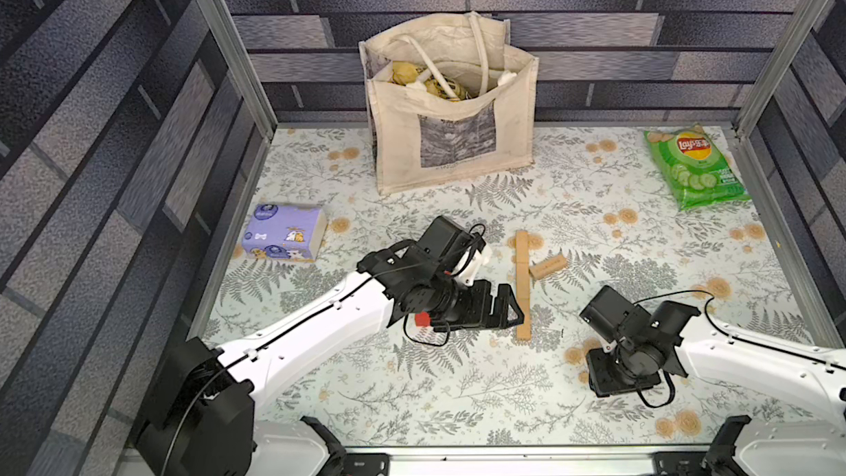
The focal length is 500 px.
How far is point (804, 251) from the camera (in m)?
1.058
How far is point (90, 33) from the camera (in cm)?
70.2
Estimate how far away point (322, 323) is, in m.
0.508
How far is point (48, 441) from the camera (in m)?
0.639
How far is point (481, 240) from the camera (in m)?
0.795
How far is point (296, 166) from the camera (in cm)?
116.1
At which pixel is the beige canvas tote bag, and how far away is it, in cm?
(446, 93), 95.8 cm
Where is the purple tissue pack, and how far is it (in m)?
(272, 231), 0.973 m
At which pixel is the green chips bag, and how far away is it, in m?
(690, 162), 1.070 m
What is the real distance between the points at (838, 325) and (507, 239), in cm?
65.5
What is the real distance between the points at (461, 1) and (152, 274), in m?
0.755
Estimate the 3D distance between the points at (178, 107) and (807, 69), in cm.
124.6
